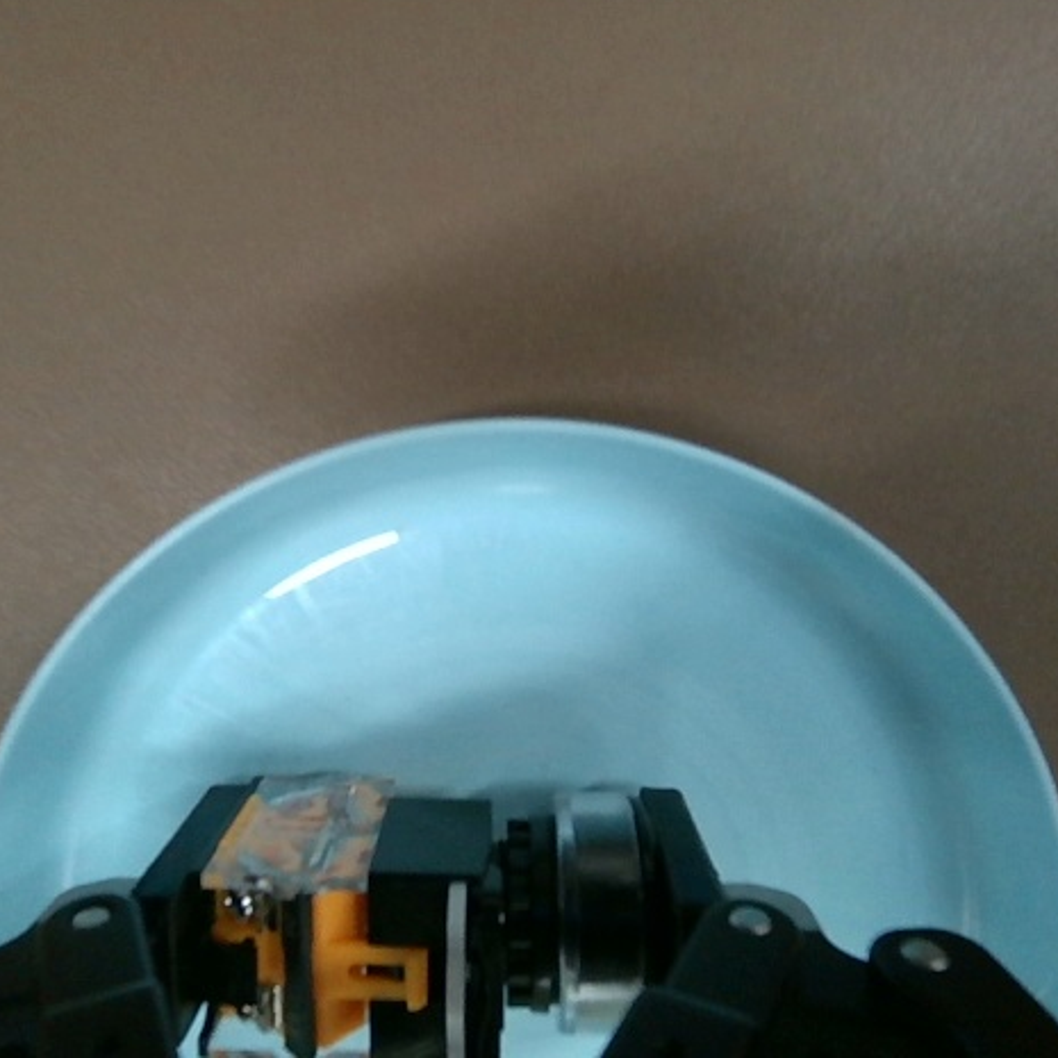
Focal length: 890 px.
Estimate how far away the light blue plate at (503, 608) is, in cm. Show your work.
True size ~ 15.9 cm
Edge pixels: (43, 666), (1033, 740)
Size in pixels = sqrt((1033 - 43)**2 + (740 - 666)**2) = 993 px
Depth = focal length * true size / size in pixels = 890 * 15.9 / 993 = 14.3 cm
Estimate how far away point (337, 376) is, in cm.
15.3
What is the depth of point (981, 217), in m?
0.151
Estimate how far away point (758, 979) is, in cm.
10.0
